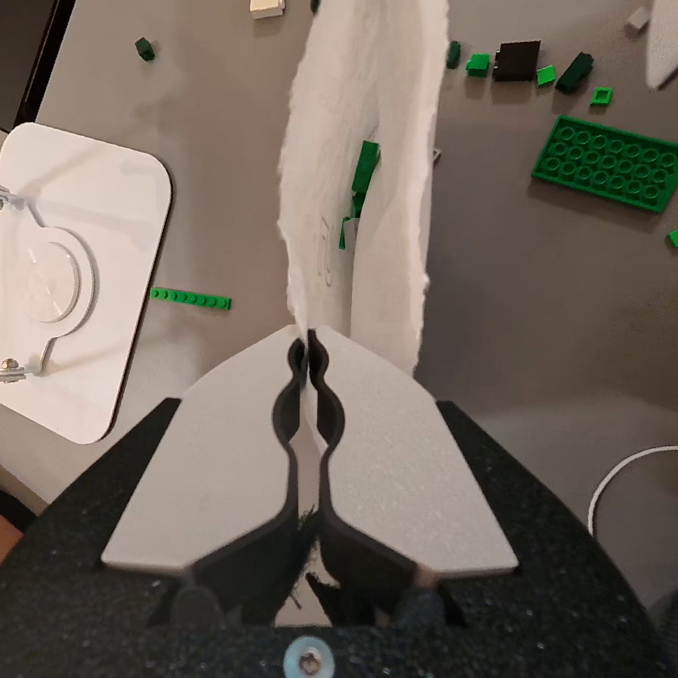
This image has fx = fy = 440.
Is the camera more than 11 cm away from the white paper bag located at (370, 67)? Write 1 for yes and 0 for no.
1
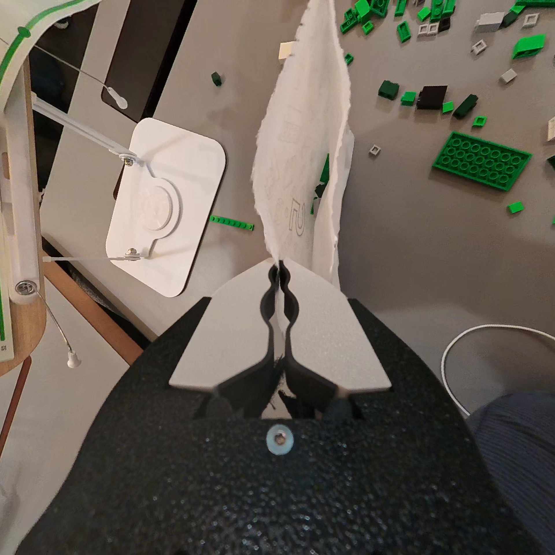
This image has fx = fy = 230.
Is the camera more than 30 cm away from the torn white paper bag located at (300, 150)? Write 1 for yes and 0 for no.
0
